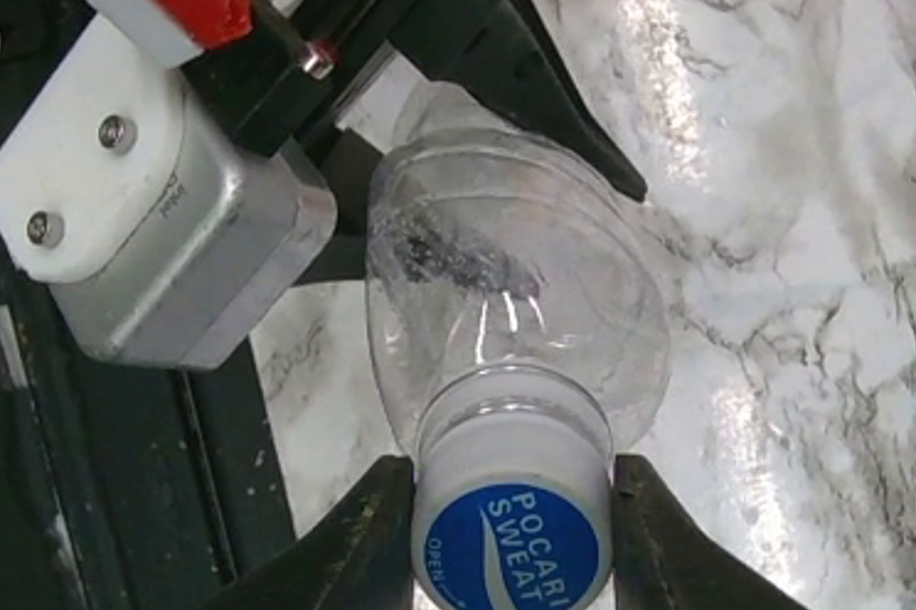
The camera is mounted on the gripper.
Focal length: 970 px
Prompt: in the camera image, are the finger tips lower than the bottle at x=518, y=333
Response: yes

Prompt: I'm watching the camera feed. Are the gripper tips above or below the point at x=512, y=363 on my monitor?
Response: below

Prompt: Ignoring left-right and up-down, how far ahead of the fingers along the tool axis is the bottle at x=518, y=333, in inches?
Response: 1.1 in

